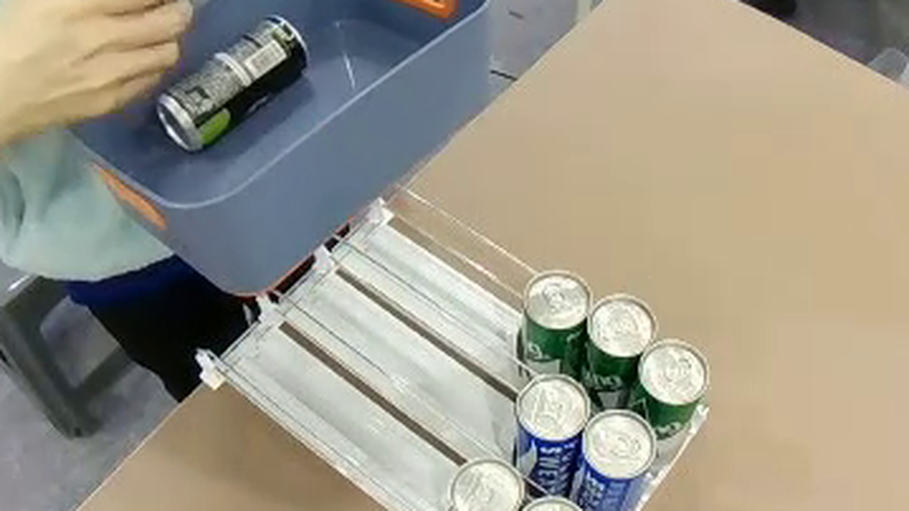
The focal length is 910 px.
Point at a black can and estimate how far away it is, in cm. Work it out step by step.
Position in the image: (231, 87)
Endpoints: (167, 134), (299, 35)
Size in the image = sqrt((299 - 167)^2 + (134 - 35)^2) = 165 px
True size: about 12.5 cm
Distance from the camera = focal length * true size / size in the image = 910 * 12.5 / 165 = 68.9 cm
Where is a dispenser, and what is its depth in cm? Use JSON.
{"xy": [376, 337], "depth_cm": 82.1}
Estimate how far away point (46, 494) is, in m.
1.65
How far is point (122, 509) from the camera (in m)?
0.74
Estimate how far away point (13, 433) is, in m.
1.72
